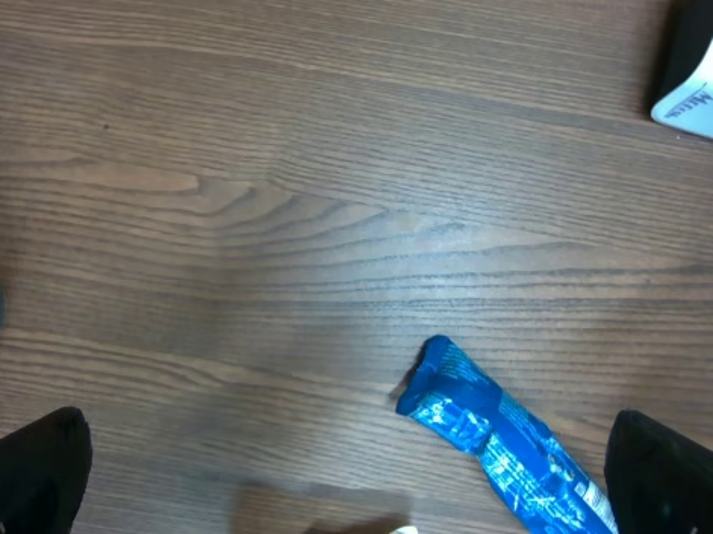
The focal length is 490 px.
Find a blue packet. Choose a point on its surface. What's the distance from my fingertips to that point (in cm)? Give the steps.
Where the fingertips would meet: pixel (338, 437), depth ≈ 9.5 cm
Blue packet: pixel (453, 398), depth ≈ 30.8 cm
Forward = object depth − fingertip depth = 30.8 − 9.5 = 21.3 cm
Right of the fingertips ≈ 7.0 cm
Down from the fingertips ≈ 5.1 cm
Straight-line distance = √(forward² + right² + down²) = √(21.3² + 7.0² + 5.1²) = 23.0 cm
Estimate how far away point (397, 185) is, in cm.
34.7
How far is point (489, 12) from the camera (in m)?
0.358
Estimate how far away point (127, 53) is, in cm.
34.4
